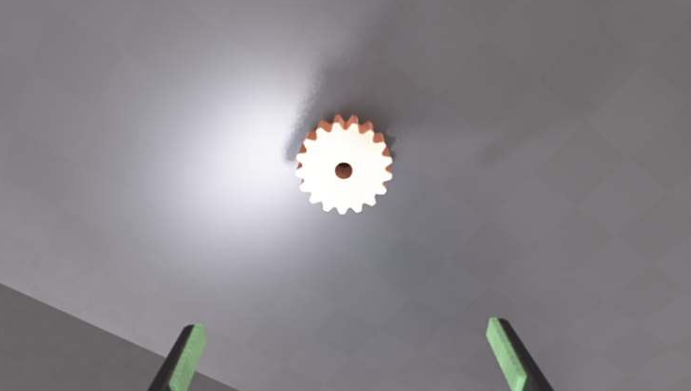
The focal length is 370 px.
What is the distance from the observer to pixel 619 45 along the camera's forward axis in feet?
0.548

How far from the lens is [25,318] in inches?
55.81

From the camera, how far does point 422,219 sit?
0.671 ft

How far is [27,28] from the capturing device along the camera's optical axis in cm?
16.7

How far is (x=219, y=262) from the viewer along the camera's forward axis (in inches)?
8.60

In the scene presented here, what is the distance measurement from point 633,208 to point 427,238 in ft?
0.360

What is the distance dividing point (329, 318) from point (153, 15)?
0.618 feet

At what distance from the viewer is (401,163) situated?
7.53 inches

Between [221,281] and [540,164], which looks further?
[221,281]

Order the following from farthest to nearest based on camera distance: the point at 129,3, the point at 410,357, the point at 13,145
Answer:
the point at 410,357, the point at 13,145, the point at 129,3

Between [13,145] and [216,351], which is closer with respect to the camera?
[13,145]

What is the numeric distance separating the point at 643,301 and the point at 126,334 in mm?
330

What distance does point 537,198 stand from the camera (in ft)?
0.650

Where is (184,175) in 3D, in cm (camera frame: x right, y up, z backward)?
(-8.5, 1.0, -19.6)

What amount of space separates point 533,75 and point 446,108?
0.041m

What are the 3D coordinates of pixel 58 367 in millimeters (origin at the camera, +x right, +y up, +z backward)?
(-1206, -727, -1529)

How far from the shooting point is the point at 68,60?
0.173 metres
